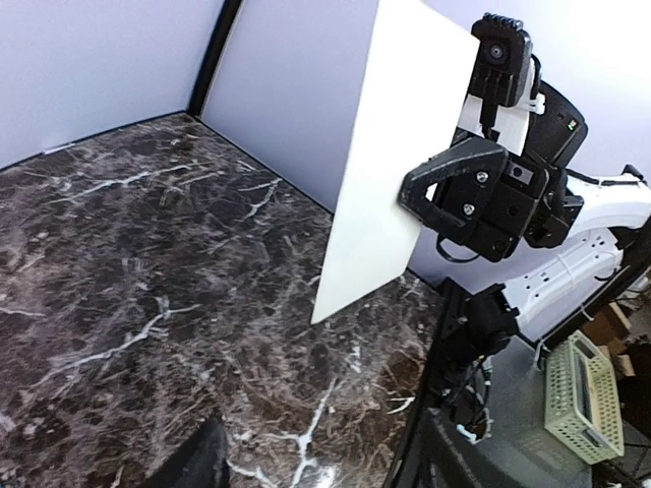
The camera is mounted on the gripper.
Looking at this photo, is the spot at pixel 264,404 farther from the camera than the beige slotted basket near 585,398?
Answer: no
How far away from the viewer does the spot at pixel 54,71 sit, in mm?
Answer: ~405 mm
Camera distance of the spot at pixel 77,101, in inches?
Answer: ~19.3 in
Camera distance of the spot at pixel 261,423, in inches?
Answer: ~13.6 in
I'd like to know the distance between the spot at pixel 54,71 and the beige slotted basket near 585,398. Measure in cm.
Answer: ~117.5 cm
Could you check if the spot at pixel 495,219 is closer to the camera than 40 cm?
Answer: yes
